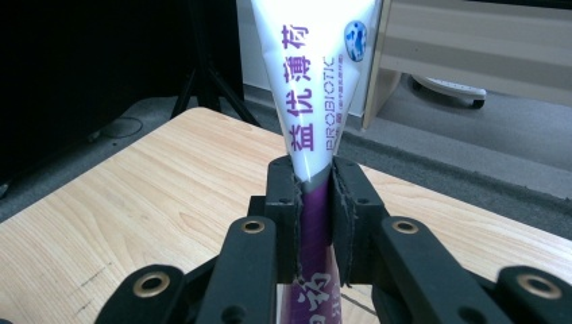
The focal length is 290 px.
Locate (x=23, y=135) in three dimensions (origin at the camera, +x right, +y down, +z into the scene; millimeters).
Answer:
(-1042, -104, 1159)

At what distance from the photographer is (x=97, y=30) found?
48.30 inches

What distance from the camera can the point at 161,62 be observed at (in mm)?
1541

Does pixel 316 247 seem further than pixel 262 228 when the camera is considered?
Yes

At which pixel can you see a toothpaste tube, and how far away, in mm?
(317,87), 87 mm

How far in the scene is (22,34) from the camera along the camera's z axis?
1033 millimetres

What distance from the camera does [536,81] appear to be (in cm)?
100.2

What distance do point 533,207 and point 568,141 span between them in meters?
0.542

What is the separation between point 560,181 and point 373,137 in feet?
2.445

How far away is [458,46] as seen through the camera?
1060 millimetres

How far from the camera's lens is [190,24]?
1.201 meters

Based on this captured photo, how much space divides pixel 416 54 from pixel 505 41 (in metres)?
0.283

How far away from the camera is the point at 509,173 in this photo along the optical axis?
47.19 inches

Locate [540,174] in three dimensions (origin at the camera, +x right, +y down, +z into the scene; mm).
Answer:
(1043, 54, 1191)

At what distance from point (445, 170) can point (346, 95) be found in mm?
1323

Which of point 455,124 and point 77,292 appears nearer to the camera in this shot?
point 77,292

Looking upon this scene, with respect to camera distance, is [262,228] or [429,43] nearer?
[262,228]

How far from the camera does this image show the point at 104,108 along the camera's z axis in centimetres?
138.9
